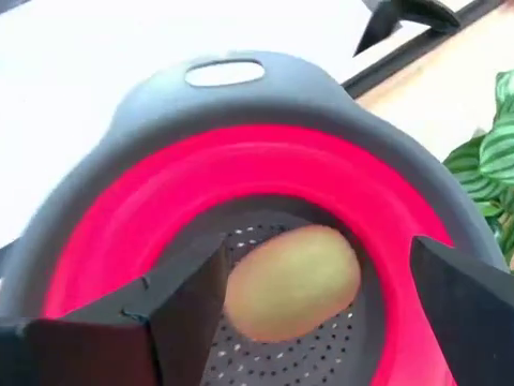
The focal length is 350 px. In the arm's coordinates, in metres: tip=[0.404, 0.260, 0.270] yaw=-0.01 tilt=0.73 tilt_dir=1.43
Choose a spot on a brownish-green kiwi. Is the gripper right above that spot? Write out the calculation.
Brownish-green kiwi: at (290, 282)
Where the gripper would land: (298, 281)
Gap right in the picture ≈ -0.003 m
Gap up in the picture ≈ -0.001 m
Picture right, in the arm's axes = (cos(yaw), sin(yaw)) = (cos(-0.01), sin(-0.01)) = (1.000, -0.010)
Picture up, in the arm's axes = (-sin(yaw), cos(yaw)) = (0.010, 1.000)
Move = gap right * picture right + gap up * picture up = -0.003 * (1.000, -0.010) + (-0.001) * (0.010, 1.000) = (-0.003, -0.001) m
Goal = tip + move = (0.404, 0.260) + (-0.003, -0.001) = (0.401, 0.259) m
Length of the move = sqrt((-0.003)^2 + (-0.001)^2) = 0.003 m
Lined up (within 0.02 m)? 0.003 < 0.02, so yes
